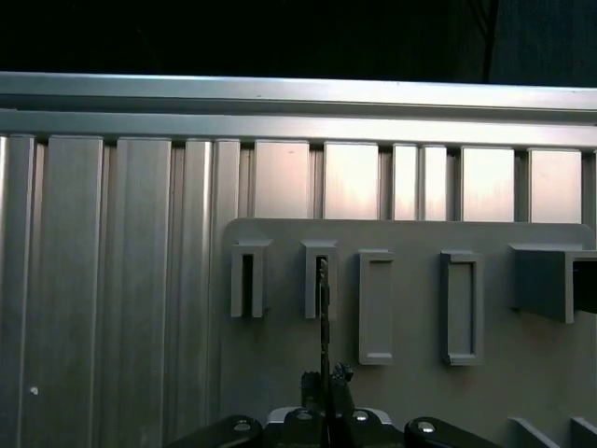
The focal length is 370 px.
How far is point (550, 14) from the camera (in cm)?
107.7
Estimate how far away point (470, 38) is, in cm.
106.0
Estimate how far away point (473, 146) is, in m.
0.212
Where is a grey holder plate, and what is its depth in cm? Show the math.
Pixel: (434, 340)
Endpoints: (403, 424), (406, 222)
Size in the image = sqrt((406 - 403)^2 + (424 - 222)^2) = 202 px
True size: about 11.1 cm
Depth = focal length * true size / size in the image = 370 * 11.1 / 202 = 20.3 cm
